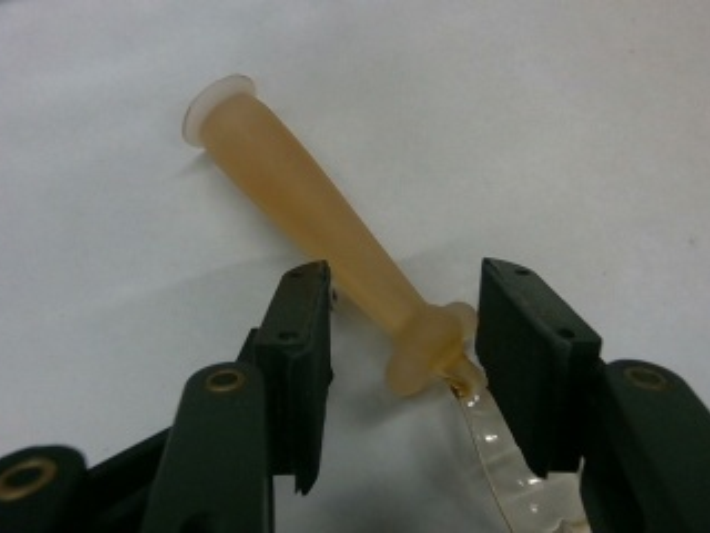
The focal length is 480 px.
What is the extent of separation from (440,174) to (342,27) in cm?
5.0

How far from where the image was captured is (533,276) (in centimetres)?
8.7

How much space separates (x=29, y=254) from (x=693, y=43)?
188mm

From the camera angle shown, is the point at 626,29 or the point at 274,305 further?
the point at 626,29

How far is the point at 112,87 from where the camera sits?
0.412ft

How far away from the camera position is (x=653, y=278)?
0.12 metres

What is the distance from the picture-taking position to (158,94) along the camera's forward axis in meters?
0.13

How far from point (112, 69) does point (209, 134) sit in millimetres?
35

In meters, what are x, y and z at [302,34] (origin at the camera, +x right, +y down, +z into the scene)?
(-0.014, -0.064, 0.132)

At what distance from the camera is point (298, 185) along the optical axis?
3.82 inches

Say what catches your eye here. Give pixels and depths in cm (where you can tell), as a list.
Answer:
- clear bowl (500, 467)
- tan handle (307, 200): 9.7 cm

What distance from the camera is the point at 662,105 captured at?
13.2 cm

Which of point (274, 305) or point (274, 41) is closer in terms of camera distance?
point (274, 305)

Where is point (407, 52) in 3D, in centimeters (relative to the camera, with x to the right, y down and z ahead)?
(1.4, -5.9, 13.2)

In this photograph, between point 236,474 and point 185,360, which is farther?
point 185,360

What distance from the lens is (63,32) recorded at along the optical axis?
0.422 ft

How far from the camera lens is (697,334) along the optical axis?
11.8cm
